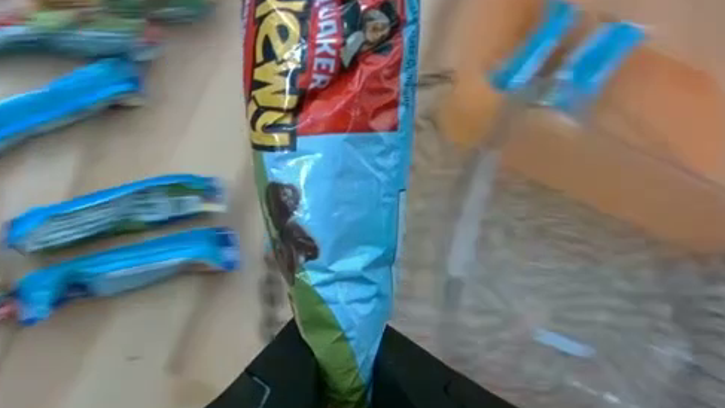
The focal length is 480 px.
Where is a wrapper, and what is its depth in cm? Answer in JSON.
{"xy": [136, 206], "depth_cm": 28.7}
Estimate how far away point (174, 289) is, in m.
0.30
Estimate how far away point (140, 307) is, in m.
0.29
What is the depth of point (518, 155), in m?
0.34
